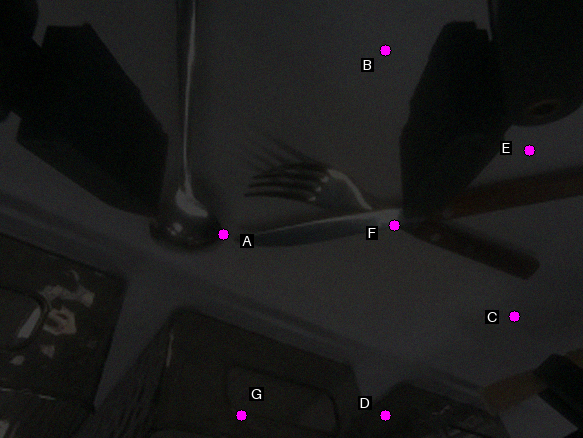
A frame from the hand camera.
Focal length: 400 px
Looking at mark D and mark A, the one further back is mark D.
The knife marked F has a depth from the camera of 22.0 cm.
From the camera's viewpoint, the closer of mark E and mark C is mark E.
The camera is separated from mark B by 17.1 cm.
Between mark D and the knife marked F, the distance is 19.8 cm.
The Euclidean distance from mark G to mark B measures 19.8 cm.
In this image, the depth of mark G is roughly 21.6 cm.
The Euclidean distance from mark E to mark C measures 14.9 cm.
